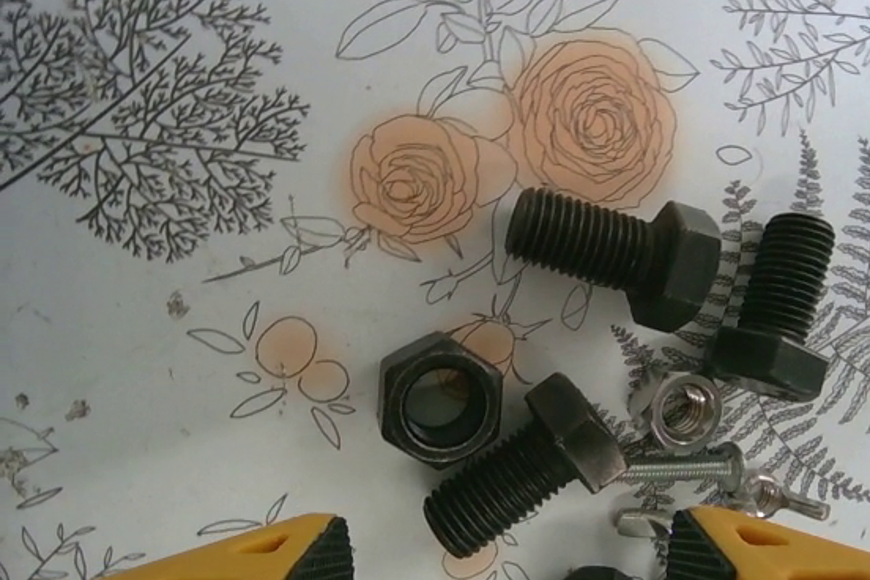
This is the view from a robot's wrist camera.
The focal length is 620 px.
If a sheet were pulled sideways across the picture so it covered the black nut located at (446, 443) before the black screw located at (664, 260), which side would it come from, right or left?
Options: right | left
left
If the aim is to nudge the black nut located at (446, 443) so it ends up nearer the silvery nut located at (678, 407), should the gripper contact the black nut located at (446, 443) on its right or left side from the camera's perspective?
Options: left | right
left
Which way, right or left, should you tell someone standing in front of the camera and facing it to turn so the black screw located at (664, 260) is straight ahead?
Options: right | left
left
